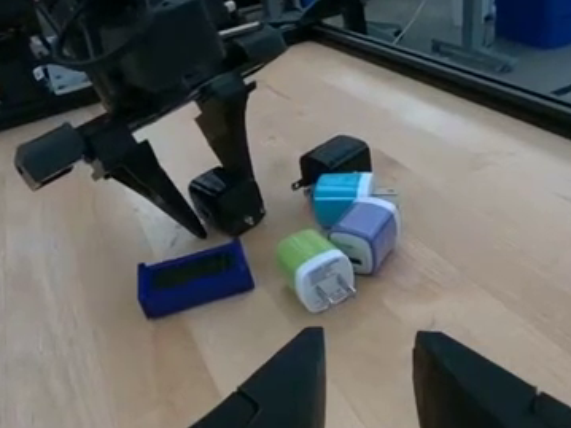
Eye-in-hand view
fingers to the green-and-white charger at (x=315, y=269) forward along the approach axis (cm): 14.2
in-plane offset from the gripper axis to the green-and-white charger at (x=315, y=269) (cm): left 1.2, down 3.8
